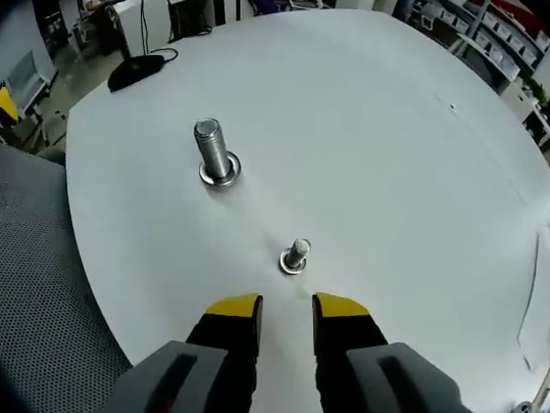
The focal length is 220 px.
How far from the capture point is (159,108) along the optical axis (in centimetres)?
23.0

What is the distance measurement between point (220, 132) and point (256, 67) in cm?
20.0

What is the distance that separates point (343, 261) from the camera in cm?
16.4

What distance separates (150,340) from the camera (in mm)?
130

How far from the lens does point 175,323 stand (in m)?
0.139

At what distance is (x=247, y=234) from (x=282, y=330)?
8.0 cm

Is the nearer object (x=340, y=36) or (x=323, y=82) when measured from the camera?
(x=323, y=82)

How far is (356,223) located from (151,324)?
0.195 m

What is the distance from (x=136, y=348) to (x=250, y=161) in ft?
0.667

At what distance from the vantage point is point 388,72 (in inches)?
11.49

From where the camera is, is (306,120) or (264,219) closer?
(264,219)

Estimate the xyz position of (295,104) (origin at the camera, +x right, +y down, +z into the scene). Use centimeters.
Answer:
(2.4, -11.9, 23.4)

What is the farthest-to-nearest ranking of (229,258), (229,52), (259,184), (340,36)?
(340,36) → (229,52) → (259,184) → (229,258)

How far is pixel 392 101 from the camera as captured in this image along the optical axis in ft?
0.829

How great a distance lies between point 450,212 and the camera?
0.606 ft

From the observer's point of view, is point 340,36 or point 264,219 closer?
point 264,219

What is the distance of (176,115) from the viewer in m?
0.225

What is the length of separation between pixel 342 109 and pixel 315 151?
0.265ft

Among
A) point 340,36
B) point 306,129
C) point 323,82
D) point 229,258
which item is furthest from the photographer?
point 340,36

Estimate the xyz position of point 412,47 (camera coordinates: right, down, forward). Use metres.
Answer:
(0.388, -0.446, 0.388)

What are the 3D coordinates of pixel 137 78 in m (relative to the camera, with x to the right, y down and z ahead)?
(-0.232, -0.212, 0.259)

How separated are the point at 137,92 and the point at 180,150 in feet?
0.564

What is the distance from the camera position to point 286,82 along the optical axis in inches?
9.96
